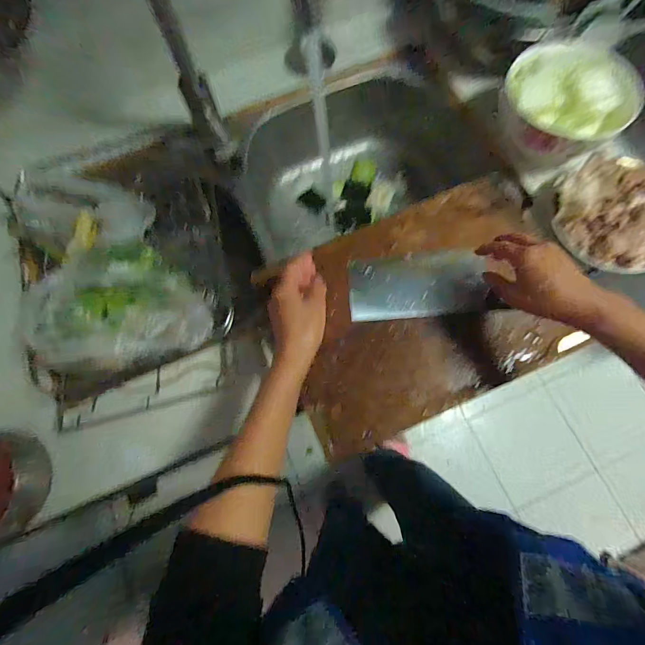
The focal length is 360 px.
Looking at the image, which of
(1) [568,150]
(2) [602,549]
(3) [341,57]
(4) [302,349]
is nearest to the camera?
(4) [302,349]

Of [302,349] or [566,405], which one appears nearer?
[302,349]

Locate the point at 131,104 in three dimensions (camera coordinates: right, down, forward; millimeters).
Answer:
(-327, -374, 609)

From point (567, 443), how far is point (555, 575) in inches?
47.92

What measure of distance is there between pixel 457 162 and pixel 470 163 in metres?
0.026

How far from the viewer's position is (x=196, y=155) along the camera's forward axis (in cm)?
51.3

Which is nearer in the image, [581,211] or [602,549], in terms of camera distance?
[581,211]

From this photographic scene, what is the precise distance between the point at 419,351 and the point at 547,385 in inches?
41.29

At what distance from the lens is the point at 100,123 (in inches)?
23.31

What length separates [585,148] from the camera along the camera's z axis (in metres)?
0.489

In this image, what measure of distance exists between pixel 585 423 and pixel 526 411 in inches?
7.46

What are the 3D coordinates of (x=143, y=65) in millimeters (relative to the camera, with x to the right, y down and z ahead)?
(-294, -422, 583)

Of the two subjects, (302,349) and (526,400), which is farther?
(526,400)

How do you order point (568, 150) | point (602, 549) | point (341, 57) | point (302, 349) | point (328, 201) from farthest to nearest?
1. point (602, 549)
2. point (328, 201)
3. point (341, 57)
4. point (568, 150)
5. point (302, 349)

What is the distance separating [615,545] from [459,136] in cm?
129.0

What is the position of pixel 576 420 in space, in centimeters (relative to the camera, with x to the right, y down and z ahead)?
(87.0, 33.4, 121.7)

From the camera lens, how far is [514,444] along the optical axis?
3.942 feet

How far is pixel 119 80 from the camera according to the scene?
1.895 feet

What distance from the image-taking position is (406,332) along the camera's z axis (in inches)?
18.48

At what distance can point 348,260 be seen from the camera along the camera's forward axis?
49.4 cm

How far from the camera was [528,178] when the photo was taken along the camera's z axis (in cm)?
54.6

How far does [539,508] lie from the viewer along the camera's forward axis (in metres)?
1.137

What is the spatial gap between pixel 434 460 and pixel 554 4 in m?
1.138
